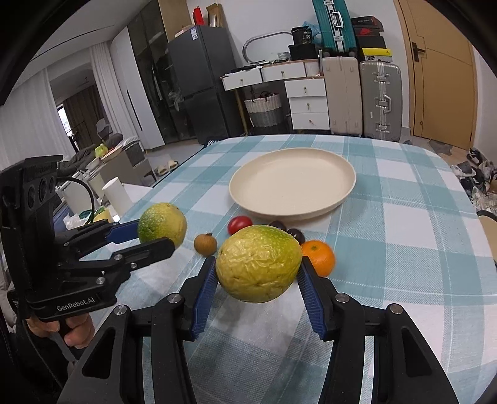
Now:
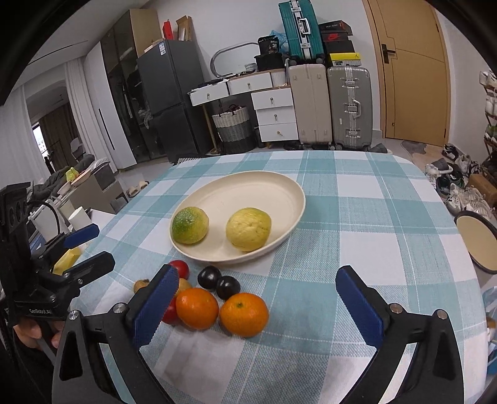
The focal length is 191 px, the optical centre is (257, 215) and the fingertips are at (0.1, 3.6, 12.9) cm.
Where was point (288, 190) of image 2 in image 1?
[339, 166]
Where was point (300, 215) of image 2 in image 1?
[352, 186]
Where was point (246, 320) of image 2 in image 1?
[320, 262]
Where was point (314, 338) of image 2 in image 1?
[370, 284]
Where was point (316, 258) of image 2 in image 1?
[366, 221]
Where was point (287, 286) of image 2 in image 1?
[344, 241]
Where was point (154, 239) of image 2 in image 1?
[208, 202]
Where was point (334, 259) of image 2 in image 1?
[380, 223]
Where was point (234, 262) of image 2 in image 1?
[297, 218]
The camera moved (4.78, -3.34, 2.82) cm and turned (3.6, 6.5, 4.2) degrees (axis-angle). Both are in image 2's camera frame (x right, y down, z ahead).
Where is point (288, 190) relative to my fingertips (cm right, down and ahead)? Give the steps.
Match in image 1: (339, 166)
Lens distortion: too large to triangulate
Depth by eye ≈ 28.1 cm
Right of the camera = (x - centre x) × depth / focal length = (288 - 257) × 28.1 / 191 = 4.6 cm
Down from the camera = (y - centre y) × depth / focal length = (190 - 215) × 28.1 / 191 = -3.7 cm
Offset = (right, down, depth) - fingertips = (4.6, -3.7, 28.1) - (0.1, 3.6, 12.9) = (4.5, -7.3, 15.2) cm
Between the fingers? no
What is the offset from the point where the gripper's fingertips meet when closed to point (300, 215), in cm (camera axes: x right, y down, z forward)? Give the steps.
Match in image 1: (352, 186)
Lens distortion: too large to triangulate
Depth by eye ≈ 20.8 cm
Right of the camera = (x - centre x) × depth / focal length = (300 - 257) × 20.8 / 191 = 4.7 cm
Down from the camera = (y - centre y) × depth / focal length = (215 - 215) × 20.8 / 191 = 0.0 cm
Offset = (right, down, depth) - fingertips = (4.7, 0.0, 20.8) - (0.1, 3.6, 12.9) = (4.6, -3.6, 7.9) cm
Between the fingers? no
